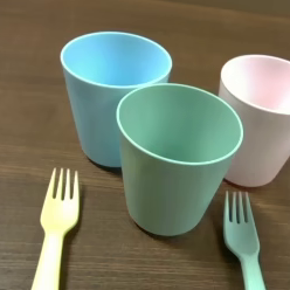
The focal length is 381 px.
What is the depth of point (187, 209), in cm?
24.0
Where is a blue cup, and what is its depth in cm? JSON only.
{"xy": [115, 89], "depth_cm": 24.2}
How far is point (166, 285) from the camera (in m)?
0.247
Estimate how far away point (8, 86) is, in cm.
36.7
